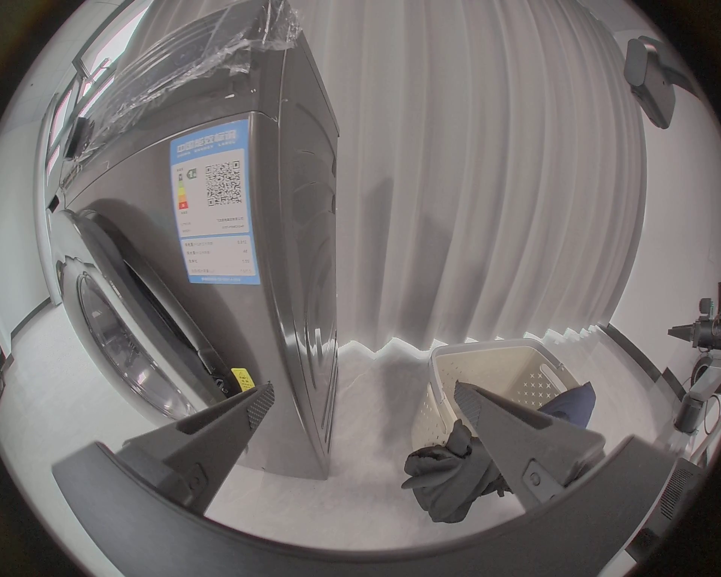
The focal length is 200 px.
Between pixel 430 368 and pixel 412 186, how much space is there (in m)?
0.574

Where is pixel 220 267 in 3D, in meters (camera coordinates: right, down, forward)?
(-0.100, -0.015, 0.122)

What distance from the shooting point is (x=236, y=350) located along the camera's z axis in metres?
0.158

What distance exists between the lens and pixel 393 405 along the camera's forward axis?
0.636 metres

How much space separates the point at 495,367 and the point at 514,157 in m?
0.709

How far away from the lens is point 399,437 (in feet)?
1.718

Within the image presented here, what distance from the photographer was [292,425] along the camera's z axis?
0.716 feet

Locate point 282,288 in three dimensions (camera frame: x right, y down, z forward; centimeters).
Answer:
(-6.1, 0.0, 14.7)

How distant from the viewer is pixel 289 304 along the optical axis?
16.2 centimetres

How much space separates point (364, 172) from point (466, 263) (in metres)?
0.523

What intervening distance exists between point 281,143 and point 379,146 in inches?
22.03

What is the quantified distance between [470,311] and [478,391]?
2.648 ft

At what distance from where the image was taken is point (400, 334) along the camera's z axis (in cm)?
92.3

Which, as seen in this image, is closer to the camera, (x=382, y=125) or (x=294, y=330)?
(x=294, y=330)

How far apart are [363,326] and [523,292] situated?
2.584ft

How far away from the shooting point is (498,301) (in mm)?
789

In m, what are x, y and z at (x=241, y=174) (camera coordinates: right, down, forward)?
(-0.072, -0.069, 0.096)

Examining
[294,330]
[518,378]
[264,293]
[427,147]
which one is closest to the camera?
[264,293]

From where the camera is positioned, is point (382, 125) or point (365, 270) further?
point (365, 270)

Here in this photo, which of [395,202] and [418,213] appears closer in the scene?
[395,202]

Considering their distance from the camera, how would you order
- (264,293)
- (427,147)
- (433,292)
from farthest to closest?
(433,292), (427,147), (264,293)

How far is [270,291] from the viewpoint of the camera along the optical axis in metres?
0.135

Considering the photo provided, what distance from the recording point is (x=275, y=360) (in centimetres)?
16.3
